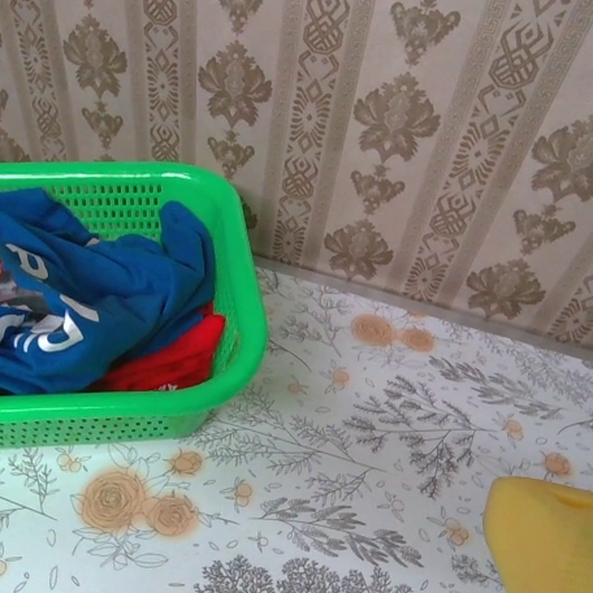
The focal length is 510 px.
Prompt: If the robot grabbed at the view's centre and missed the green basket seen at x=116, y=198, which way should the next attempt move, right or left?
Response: Left.

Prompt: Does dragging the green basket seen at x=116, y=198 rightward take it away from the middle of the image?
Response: No.

